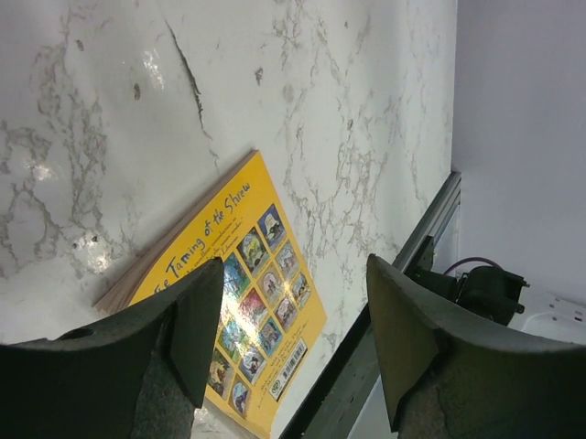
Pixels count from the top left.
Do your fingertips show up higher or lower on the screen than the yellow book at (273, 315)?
higher

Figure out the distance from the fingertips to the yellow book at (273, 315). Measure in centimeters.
13.8

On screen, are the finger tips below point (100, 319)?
no

